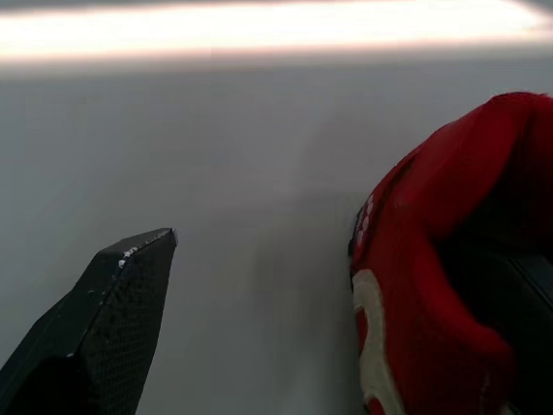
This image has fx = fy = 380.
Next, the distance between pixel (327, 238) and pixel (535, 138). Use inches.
Roughly 2.5 inches.
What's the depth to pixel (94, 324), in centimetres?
Roughly 6.0 centimetres.
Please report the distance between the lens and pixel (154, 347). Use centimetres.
Roughly 8.0 centimetres.
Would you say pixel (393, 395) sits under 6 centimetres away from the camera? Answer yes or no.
No.
